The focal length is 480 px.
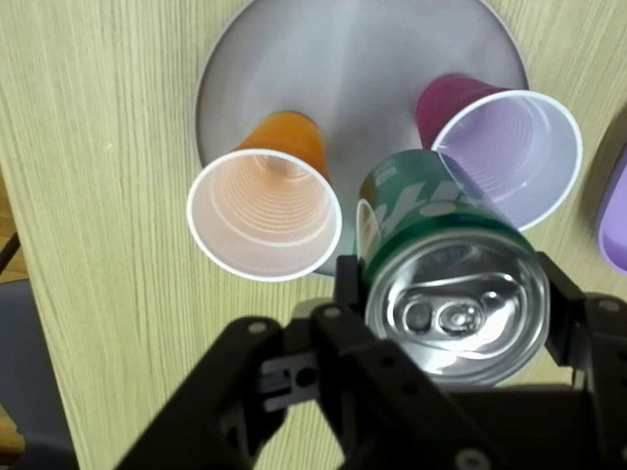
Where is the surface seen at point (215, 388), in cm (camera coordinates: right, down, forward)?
(-1.9, 3.1, 9.8)

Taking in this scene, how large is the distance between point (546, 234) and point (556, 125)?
0.582ft

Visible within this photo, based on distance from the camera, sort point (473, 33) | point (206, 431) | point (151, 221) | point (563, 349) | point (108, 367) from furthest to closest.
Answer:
point (108, 367) > point (151, 221) > point (473, 33) > point (563, 349) > point (206, 431)

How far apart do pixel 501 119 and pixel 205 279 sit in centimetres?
30.3

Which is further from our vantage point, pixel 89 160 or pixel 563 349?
pixel 89 160

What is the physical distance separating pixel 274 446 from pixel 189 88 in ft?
1.460

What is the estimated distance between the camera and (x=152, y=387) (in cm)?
55.2

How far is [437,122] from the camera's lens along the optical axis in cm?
29.0

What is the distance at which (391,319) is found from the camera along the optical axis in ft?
0.461

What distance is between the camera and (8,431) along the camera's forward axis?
1.889 meters

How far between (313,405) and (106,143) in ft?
1.180

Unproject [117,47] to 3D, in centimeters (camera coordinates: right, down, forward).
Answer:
(-14.4, -13.9, 36.8)

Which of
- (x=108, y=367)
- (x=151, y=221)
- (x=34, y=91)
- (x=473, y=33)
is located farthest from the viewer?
(x=108, y=367)

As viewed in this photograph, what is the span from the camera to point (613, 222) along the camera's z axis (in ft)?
1.351

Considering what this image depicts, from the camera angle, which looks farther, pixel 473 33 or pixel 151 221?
pixel 151 221

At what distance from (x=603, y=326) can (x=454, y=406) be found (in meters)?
0.057

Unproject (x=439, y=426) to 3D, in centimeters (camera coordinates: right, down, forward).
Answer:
(2.0, 3.1, 7.6)

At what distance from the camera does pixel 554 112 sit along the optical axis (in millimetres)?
265

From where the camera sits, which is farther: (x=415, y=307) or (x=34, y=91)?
(x=34, y=91)

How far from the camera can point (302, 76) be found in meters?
0.364

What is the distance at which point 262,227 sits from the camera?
1.129ft

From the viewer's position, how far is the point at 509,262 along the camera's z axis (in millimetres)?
134

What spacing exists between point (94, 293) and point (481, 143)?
0.385 m
